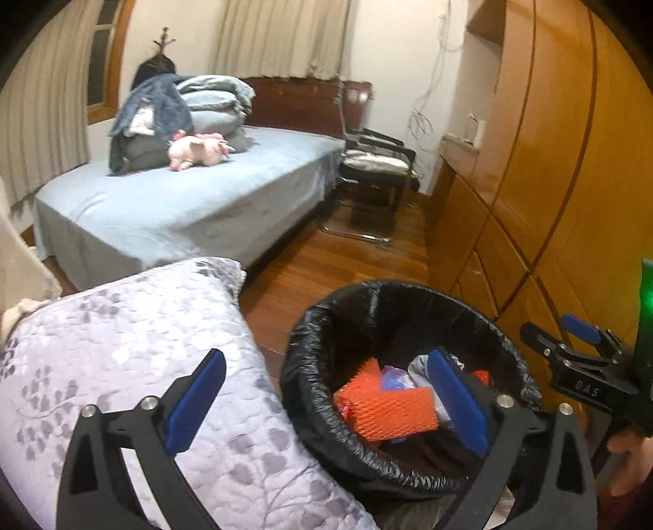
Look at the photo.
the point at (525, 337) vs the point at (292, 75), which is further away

The point at (292, 75).

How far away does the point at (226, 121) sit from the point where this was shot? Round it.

104 cm.

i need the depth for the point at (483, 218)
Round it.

76 cm.

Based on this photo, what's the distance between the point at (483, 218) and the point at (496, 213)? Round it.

11 cm.

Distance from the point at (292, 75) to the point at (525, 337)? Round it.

252 cm.

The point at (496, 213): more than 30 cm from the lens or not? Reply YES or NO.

YES.

